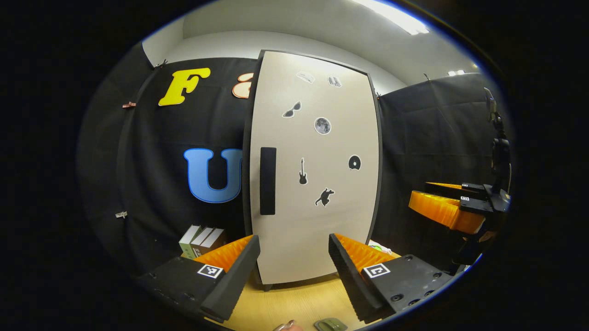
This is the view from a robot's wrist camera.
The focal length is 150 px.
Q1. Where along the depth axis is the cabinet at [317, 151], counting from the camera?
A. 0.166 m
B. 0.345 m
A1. B

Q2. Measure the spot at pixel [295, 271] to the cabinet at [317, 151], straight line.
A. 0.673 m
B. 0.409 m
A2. B

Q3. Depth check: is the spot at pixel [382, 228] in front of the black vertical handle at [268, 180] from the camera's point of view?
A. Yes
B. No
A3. B

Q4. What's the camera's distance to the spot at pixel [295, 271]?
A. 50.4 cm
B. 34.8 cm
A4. B

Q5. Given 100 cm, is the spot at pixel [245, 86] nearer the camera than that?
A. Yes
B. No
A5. A

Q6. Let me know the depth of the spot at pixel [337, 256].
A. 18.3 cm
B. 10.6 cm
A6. B

